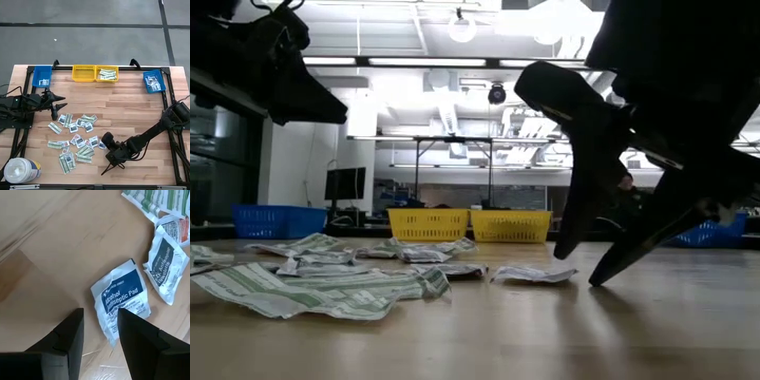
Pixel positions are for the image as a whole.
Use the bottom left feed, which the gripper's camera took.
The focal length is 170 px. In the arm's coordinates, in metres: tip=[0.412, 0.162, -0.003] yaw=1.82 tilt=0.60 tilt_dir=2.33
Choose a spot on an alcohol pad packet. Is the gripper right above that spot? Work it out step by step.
Alcohol pad packet: pixel (122, 297)
Going straight down, the gripper lands at: (96, 311)
Gap right in the picture ~ 0.020 m
Gap up in the picture ~ 0.008 m
Picture right, in the arm's axes = (cos(yaw), sin(yaw)) = (cos(1.82), sin(1.82)) = (-0.247, 0.969)
Picture up, in the arm's axes = (-sin(yaw), cos(yaw)) = (-0.969, -0.247)
Move = gap right * picture right + gap up * picture up = 0.020 * (-0.247, 0.969) + 0.008 * (-0.969, -0.247) = (-0.013, 0.017) m
Goal = tip + move = (0.412, 0.162) + (-0.013, 0.017) = (0.399, 0.179) m
Length of the move = sqrt((-0.013)**2 + 0.017**2) = 0.021 m
Lined up (within 0.02 m)? 0.021 >= 0.02, so no
